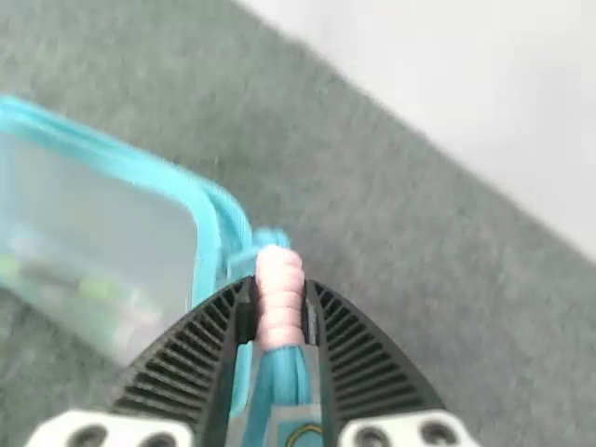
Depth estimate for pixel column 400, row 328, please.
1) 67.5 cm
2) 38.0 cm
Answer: 2
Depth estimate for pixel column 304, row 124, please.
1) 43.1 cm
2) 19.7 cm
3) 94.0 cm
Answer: 1
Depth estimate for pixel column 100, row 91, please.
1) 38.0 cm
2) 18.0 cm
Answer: 1
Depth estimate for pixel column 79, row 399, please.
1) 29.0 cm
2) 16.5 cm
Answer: 1
